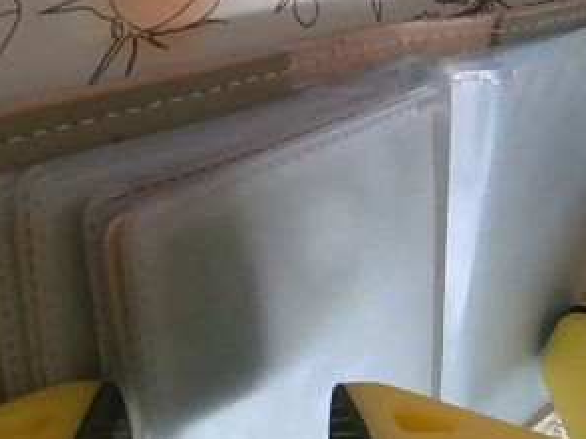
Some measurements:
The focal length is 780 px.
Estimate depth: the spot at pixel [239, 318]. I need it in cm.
10
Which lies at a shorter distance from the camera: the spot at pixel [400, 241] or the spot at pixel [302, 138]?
spot at pixel [302, 138]
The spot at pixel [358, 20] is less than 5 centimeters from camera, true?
No
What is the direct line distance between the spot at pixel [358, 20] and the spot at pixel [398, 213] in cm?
3
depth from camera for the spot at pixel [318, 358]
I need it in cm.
12
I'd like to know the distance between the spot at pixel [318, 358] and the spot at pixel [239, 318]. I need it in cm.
2
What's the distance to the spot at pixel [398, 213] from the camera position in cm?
12
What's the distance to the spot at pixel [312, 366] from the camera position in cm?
11
